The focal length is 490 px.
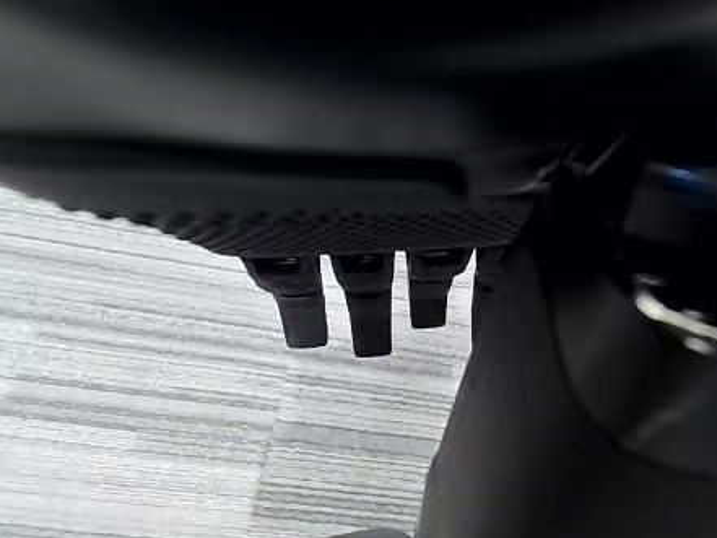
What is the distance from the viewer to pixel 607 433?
0.069 meters

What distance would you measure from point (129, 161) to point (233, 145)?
0.052ft

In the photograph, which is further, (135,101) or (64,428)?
(64,428)

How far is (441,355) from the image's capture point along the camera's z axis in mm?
632

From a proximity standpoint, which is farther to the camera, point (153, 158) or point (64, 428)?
point (64, 428)

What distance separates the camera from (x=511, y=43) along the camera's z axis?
63 millimetres

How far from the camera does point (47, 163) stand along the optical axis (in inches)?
3.11

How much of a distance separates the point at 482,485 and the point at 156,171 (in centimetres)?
7.8

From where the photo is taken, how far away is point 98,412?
60.6 centimetres

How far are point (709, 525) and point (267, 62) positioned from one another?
9.3cm

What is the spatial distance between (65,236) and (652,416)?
73.4 cm

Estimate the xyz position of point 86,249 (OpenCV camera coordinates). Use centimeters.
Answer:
(-33.2, -2.3, 66.9)

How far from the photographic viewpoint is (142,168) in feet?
0.260

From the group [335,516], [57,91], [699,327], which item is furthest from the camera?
[335,516]

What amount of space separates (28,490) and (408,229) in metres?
0.658

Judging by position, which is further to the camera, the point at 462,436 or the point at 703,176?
the point at 462,436

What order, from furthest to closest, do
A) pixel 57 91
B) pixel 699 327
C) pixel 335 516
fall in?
pixel 335 516 → pixel 57 91 → pixel 699 327

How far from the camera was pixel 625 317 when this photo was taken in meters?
0.065

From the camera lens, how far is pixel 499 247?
9.2 cm

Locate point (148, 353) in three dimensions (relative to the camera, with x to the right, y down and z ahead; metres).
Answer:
(-0.246, 0.102, 0.625)

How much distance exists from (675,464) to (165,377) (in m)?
0.624

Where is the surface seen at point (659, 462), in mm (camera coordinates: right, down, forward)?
(44, 29, 67)

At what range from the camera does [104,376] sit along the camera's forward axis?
61.8 centimetres
